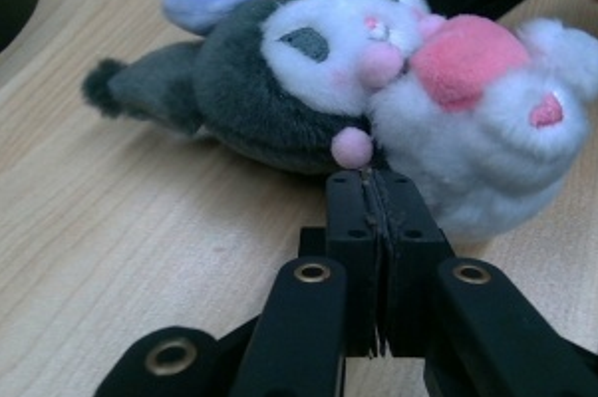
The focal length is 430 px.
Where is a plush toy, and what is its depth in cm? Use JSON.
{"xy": [330, 78], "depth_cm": 10.2}
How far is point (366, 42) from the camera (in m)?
0.102
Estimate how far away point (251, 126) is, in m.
0.109
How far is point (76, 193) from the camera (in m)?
0.133
